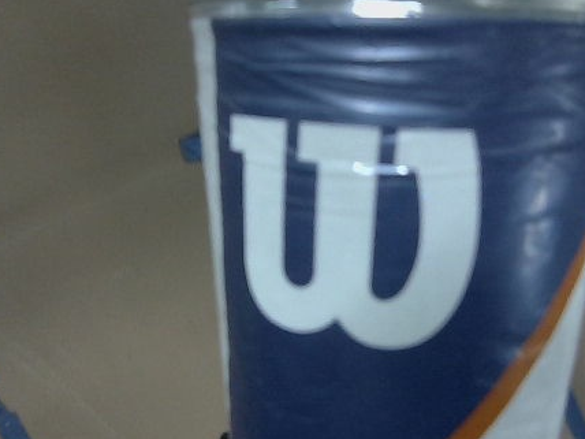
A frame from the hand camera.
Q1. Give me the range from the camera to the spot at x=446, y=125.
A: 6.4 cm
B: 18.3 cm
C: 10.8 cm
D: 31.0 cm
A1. C

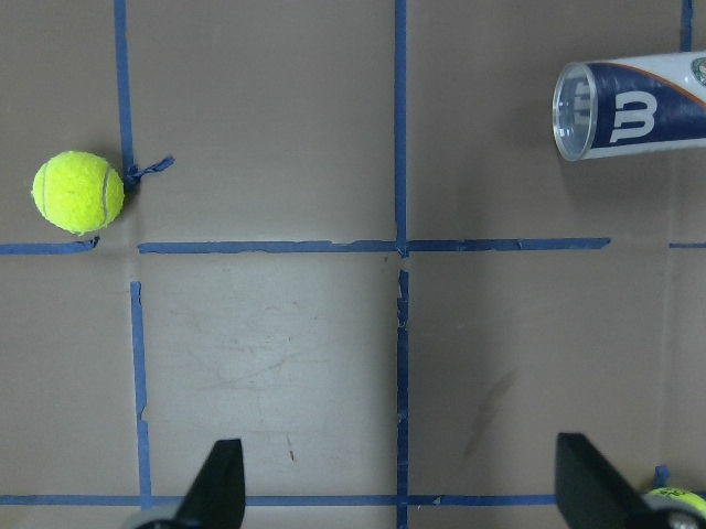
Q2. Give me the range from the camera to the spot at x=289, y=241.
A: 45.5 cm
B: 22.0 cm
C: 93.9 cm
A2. A

